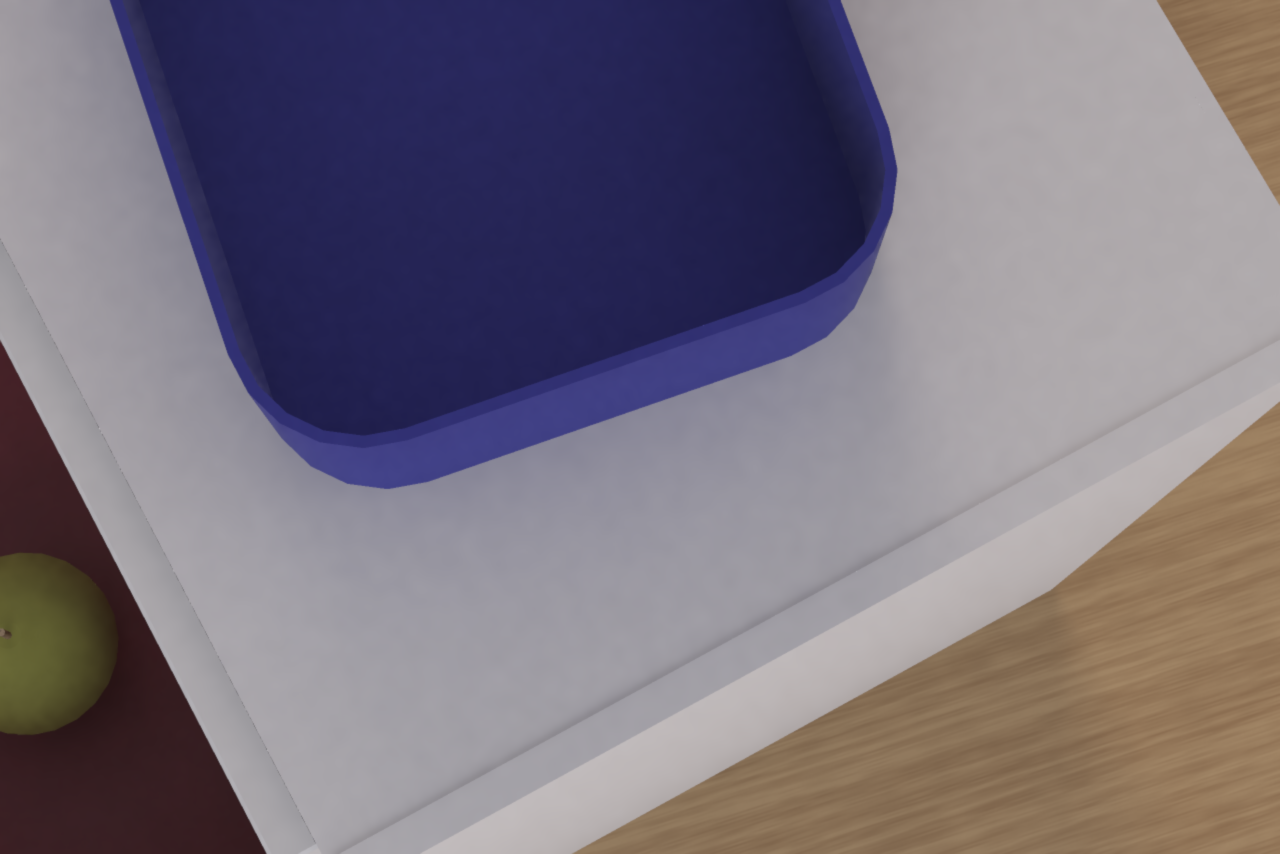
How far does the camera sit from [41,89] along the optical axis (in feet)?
2.244

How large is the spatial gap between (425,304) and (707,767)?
1.330ft

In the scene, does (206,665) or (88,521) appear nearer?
(206,665)

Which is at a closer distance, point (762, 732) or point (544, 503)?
point (544, 503)

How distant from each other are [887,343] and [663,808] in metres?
0.505

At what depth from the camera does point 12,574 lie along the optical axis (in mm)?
938

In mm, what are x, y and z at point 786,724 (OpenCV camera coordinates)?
(53, 108, 1047)

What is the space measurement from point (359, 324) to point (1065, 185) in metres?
0.169

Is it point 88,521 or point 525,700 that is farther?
point 88,521

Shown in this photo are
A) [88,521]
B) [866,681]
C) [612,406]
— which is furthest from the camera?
[866,681]

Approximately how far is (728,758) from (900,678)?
0.118 metres

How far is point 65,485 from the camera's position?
3.257 ft

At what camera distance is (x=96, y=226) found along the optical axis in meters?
0.678

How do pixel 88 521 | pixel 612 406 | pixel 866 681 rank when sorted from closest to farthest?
1. pixel 612 406
2. pixel 88 521
3. pixel 866 681

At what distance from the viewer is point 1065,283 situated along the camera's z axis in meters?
0.676

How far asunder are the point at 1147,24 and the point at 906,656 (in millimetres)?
392

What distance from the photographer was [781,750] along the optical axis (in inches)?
45.27

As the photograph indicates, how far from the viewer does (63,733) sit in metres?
0.978

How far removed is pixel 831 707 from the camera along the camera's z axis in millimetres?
1120

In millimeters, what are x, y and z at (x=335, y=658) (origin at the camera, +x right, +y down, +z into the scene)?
(-70, 53, 661)

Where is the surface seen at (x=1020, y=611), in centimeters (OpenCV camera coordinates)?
(15.3, 7.4, 115.9)

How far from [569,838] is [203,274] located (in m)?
0.424

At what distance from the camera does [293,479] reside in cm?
66.8
